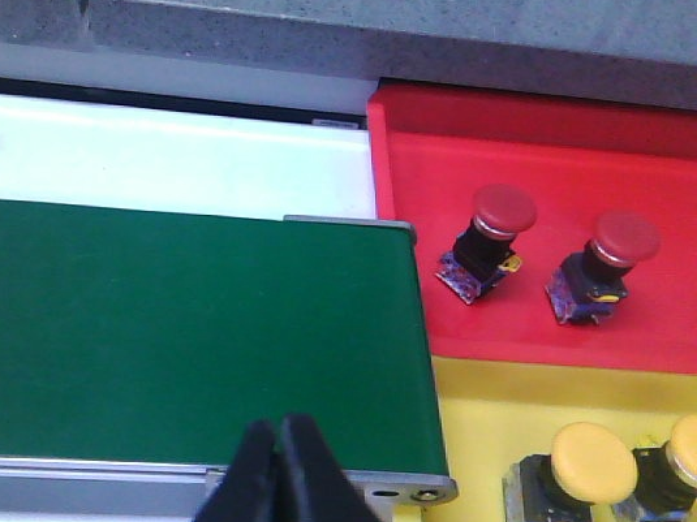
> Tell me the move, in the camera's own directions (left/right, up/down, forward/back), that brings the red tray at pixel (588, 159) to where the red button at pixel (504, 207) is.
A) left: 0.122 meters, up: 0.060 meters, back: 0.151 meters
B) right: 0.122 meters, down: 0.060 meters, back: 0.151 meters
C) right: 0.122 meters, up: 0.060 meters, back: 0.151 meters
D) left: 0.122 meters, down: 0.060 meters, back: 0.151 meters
D
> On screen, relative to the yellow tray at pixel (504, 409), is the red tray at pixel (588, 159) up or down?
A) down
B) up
B
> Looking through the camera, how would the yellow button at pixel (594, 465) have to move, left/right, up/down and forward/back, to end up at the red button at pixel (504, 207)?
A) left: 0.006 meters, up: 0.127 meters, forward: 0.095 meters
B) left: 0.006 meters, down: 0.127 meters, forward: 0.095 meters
A
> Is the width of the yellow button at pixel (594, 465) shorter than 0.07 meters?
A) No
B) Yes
B
